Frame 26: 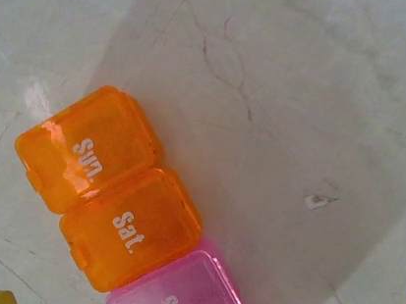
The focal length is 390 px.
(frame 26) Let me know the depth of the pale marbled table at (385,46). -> The pale marbled table at (385,46) has a depth from the camera of 133 millimeters.
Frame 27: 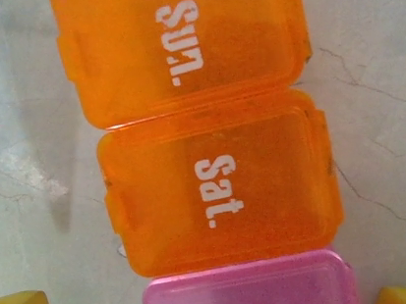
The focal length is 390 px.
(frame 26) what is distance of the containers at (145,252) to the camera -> The camera sees the containers at (145,252) at a depth of 124 millimeters.
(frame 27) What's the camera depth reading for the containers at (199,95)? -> In camera coordinates, the containers at (199,95) has a depth of 75 millimeters.
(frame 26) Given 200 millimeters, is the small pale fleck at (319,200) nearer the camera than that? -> Yep
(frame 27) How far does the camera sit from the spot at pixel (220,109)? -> The spot at pixel (220,109) has a depth from the camera of 75 millimeters.
